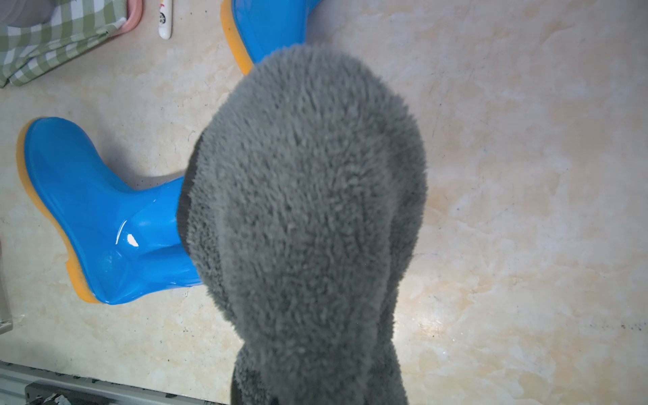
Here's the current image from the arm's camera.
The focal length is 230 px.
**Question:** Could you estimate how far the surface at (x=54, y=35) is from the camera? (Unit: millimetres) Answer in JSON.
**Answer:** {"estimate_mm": 336}

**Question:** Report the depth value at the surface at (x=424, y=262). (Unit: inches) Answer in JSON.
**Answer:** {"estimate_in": 9.5}

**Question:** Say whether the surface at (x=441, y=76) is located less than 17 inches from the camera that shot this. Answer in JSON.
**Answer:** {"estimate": true}

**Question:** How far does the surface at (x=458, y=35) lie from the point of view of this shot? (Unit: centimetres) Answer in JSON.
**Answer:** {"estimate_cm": 22.0}

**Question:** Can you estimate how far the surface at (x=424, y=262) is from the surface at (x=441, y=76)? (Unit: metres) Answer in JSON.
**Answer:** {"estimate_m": 0.177}

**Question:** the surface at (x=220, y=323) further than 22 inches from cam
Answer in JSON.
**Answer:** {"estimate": false}

